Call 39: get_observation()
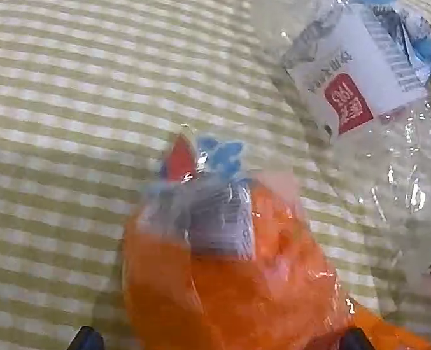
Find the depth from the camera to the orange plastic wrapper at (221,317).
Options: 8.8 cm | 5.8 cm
8.8 cm
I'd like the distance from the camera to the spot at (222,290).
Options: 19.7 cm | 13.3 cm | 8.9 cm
8.9 cm
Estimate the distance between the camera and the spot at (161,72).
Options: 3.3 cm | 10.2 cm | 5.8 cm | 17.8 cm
17.8 cm
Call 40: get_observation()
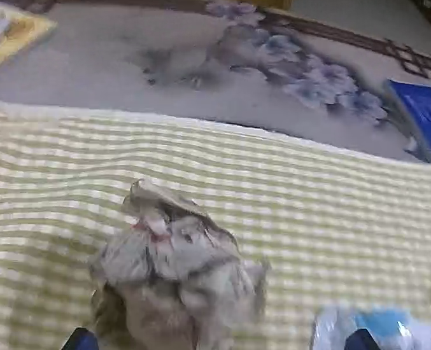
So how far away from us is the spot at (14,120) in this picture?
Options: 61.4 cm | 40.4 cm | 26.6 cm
26.6 cm
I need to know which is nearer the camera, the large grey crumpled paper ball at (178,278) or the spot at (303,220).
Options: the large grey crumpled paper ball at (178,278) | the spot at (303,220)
the large grey crumpled paper ball at (178,278)
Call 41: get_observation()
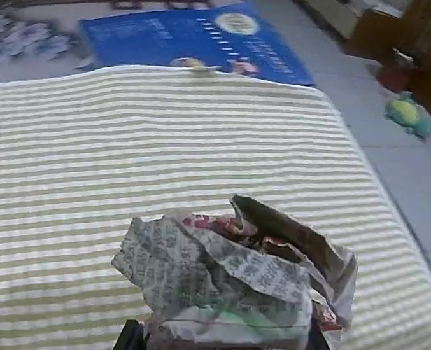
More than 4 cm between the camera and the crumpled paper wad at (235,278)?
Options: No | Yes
Yes
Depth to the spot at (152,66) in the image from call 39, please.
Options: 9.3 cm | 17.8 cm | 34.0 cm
17.8 cm
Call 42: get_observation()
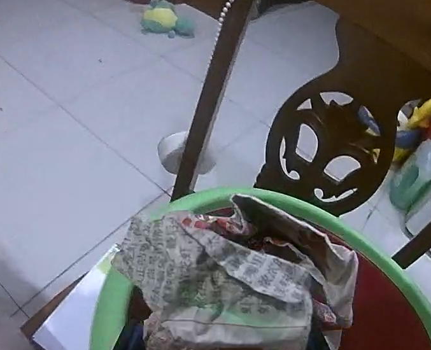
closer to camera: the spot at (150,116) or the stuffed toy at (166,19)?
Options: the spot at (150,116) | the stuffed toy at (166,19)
the spot at (150,116)
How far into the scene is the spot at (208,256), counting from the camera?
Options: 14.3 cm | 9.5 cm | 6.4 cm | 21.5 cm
9.5 cm
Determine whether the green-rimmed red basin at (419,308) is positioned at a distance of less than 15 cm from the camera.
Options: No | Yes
No
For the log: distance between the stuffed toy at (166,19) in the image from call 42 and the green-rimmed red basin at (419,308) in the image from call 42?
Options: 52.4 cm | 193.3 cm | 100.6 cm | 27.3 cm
193.3 cm
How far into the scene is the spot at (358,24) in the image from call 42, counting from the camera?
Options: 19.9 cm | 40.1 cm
40.1 cm
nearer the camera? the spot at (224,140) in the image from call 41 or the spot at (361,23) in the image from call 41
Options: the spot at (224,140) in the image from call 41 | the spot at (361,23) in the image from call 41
the spot at (224,140) in the image from call 41
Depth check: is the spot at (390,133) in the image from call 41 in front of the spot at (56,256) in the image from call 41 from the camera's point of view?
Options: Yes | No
No
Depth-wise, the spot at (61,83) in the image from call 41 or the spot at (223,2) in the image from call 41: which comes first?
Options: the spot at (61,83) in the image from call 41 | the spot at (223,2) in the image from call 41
the spot at (61,83) in the image from call 41
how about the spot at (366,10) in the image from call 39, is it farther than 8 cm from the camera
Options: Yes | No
Yes
